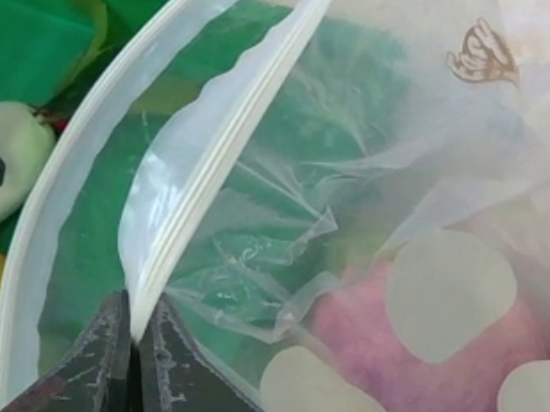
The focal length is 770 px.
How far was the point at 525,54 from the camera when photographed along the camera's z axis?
362 millimetres

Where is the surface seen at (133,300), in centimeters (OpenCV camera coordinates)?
(-2.4, 1.6, 12.8)

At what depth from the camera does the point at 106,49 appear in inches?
15.98

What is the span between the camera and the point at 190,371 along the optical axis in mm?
102

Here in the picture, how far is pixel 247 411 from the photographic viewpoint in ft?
0.29

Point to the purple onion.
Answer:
(420,355)

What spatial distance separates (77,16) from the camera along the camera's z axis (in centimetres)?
45.6

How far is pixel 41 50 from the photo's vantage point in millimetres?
467

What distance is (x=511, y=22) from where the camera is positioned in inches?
14.60

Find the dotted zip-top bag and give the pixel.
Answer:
(472, 195)

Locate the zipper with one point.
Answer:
[254,106]

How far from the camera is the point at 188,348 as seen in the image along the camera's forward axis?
4.36 inches
